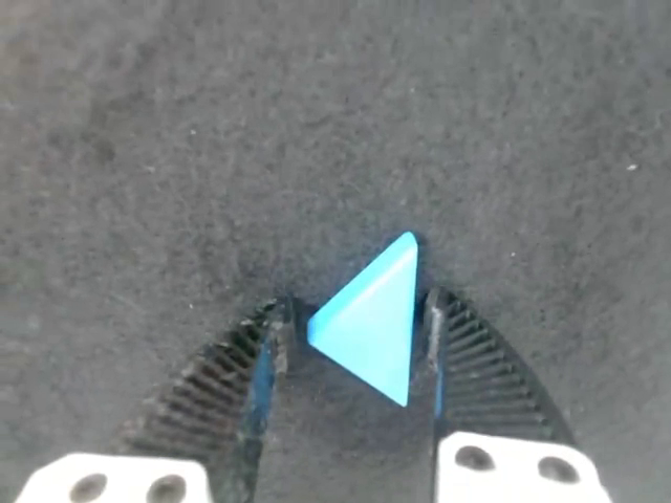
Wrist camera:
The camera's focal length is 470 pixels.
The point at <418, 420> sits 0.147 m from the camera.
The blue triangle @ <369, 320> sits 0.119 m from the camera.
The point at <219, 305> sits 0.118 m from the camera.
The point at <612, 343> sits 0.142 m from the camera.
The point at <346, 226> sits 0.112 m from the camera.
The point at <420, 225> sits 0.115 m from the camera.
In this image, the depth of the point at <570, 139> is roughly 0.110 m.
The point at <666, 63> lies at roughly 0.104 m from the camera.
